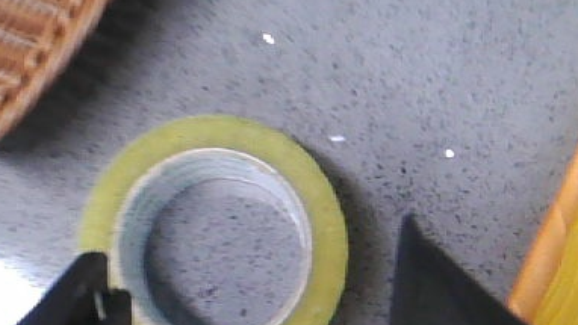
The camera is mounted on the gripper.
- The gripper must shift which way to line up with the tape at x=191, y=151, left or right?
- Left
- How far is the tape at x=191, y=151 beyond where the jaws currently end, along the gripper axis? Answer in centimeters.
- Approx. 19.0 cm
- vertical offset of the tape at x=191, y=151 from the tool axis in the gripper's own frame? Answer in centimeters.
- 6.2 cm down
